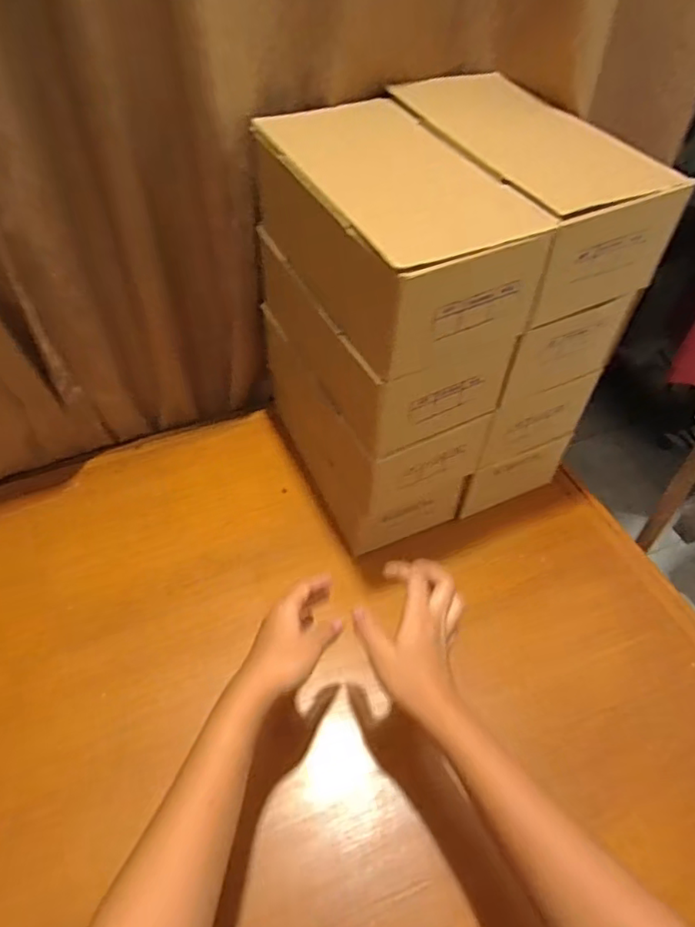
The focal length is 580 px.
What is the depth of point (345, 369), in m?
0.55
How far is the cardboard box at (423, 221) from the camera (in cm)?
52.0
